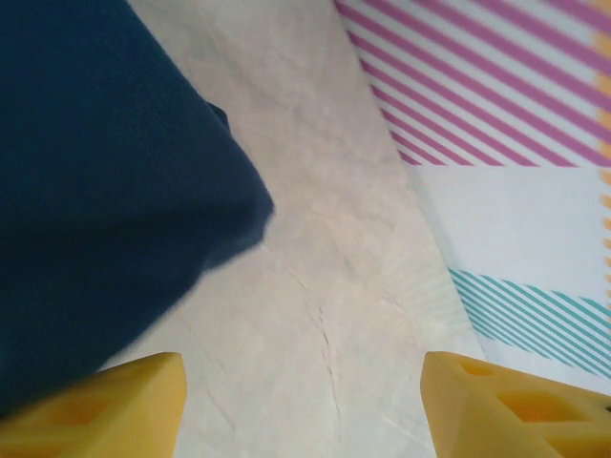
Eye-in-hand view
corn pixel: no corn visible
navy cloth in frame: yes
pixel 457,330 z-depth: 25 cm
